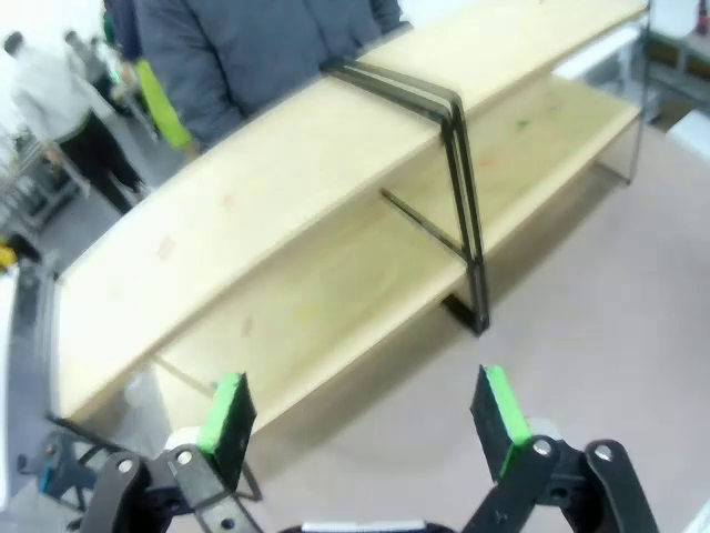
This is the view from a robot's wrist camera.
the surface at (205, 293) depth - 27.9 centimeters
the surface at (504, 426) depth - 10.2 centimeters
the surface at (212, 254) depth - 30.1 centimeters
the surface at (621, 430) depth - 41.1 centimeters
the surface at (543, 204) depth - 45.2 centimeters
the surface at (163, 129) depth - 275.1 centimeters
